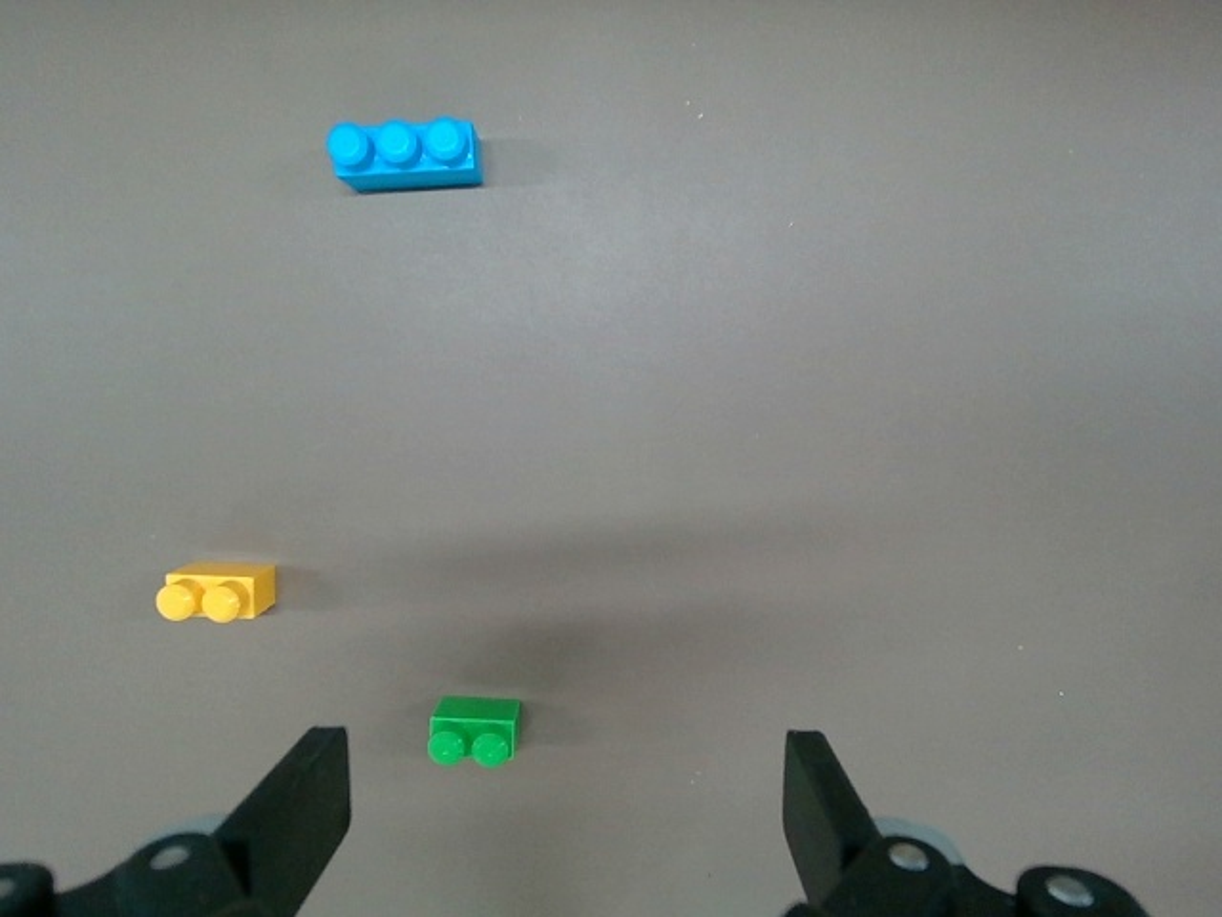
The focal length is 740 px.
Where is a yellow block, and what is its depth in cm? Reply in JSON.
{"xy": [216, 598], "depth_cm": 51.5}
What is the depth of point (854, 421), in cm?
56.4
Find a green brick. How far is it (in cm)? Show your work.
Position in the image: (474, 730)
Edge pixels: (430, 729), (518, 733)
Apparent size = √((518 - 430)² + (733 - 729)²) = 88 px
Actual size ≈ 6.4 cm
Distance = focal length × actual size / apparent size = 740 × 6.4 / 88 = 53.8 cm
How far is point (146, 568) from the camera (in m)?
0.562
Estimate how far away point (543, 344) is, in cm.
55.0
